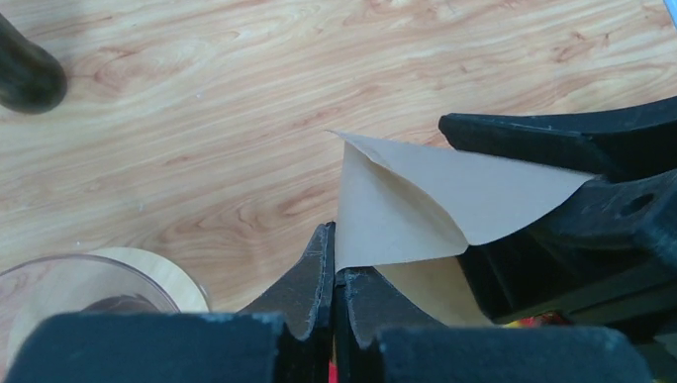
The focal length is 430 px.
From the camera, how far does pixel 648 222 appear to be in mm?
82

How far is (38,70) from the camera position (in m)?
0.370

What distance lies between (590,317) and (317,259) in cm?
7.4

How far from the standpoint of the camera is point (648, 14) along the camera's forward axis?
0.536m

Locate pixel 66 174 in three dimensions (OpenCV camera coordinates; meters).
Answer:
(-0.261, -0.016, 0.408)

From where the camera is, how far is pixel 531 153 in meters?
0.157

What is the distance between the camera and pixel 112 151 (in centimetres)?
41.7

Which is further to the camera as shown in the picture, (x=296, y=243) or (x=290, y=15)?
(x=290, y=15)

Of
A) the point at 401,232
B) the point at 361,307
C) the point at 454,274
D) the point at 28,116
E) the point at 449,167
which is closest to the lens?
the point at 361,307

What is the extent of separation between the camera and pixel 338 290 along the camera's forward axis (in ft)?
0.294

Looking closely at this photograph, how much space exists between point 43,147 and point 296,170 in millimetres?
244

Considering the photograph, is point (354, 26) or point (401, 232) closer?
point (401, 232)

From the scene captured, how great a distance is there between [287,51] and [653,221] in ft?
1.385

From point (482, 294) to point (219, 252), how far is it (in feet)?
1.004

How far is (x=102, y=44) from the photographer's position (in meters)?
0.428

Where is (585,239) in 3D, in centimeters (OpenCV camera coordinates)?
(5.5, 1.1, 9.5)

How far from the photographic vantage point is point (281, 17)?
0.461 metres
